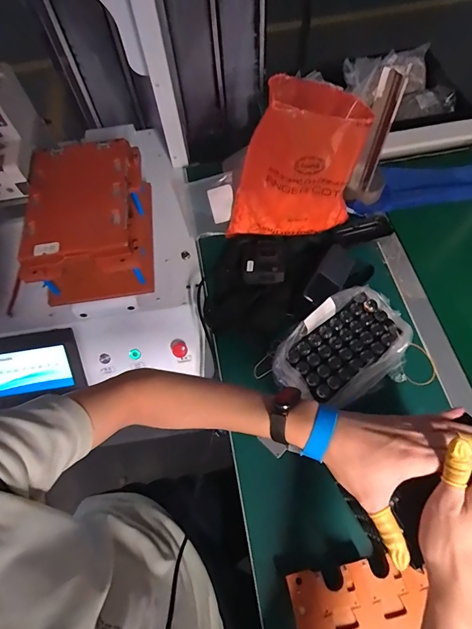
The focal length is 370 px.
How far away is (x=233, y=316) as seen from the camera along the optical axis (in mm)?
648

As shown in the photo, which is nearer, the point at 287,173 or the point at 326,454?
the point at 326,454

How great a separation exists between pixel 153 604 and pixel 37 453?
251 mm

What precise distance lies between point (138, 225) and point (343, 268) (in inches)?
14.47

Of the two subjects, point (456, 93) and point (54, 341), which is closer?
point (54, 341)

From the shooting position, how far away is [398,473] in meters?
0.334

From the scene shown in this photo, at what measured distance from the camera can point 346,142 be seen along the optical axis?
1.772 feet

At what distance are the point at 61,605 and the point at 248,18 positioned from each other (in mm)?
1534

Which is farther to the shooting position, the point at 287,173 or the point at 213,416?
the point at 287,173

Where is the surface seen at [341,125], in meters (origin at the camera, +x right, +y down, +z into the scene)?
(0.150, -0.269, 0.521)

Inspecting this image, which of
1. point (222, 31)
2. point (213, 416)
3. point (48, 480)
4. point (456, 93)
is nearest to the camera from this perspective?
point (48, 480)

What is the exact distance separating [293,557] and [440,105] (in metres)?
1.180

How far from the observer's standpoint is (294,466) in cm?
54.1

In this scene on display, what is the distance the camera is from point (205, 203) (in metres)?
0.765

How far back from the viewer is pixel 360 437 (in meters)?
0.352

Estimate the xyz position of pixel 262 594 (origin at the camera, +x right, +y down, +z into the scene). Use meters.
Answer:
(0.035, 0.369, 0.483)

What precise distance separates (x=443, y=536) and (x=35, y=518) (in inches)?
13.11

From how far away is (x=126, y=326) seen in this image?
693 millimetres

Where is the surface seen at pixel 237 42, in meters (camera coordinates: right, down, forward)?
(0.006, -0.947, 1.274)

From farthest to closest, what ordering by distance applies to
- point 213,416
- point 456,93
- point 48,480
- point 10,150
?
1. point 456,93
2. point 10,150
3. point 213,416
4. point 48,480

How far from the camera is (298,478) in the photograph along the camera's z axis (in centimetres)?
53.6

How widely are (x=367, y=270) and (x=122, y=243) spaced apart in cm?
42.3

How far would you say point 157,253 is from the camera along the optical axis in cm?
75.0
